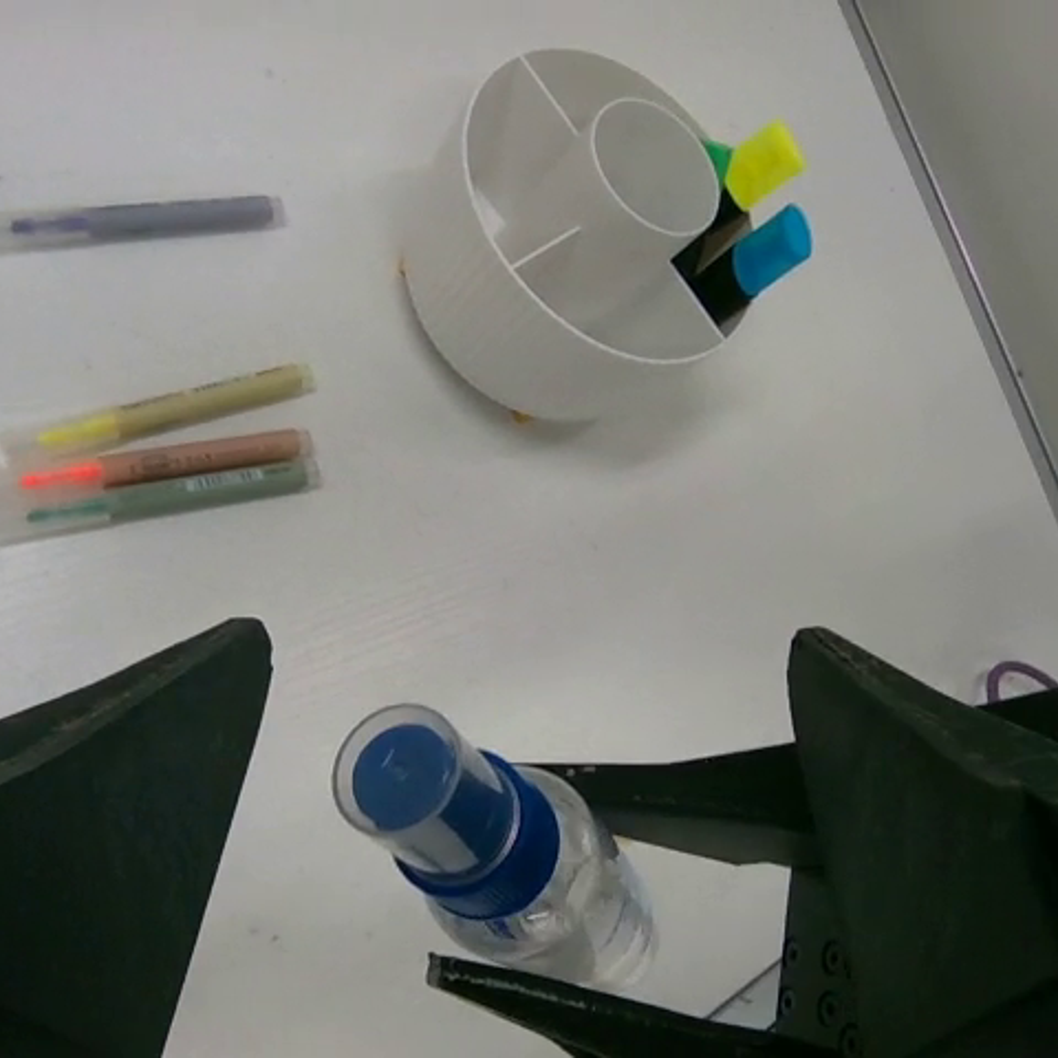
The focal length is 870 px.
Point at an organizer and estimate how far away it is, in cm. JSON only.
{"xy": [521, 329], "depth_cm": 34.2}
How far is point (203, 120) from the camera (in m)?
0.378
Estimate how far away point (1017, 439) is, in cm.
63.8
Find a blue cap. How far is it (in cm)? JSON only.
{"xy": [486, 851], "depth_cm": 13.6}
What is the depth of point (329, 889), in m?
0.326
